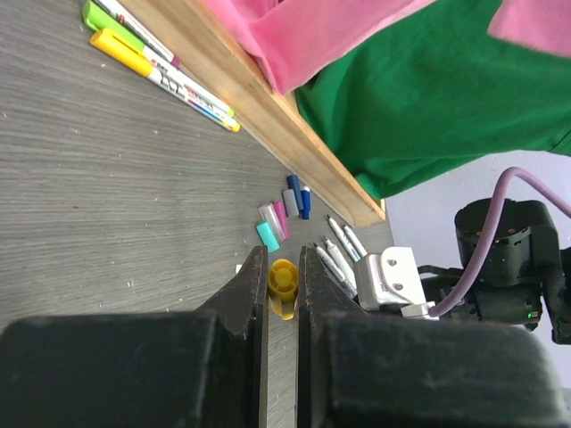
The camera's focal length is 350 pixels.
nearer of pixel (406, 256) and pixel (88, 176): pixel (88, 176)
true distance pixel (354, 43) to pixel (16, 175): 9.8in
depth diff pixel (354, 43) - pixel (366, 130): -6.6in
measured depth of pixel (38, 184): 7.3in
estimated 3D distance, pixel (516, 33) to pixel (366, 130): 11.4in
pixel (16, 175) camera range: 7.0in
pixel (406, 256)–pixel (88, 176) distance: 9.2in
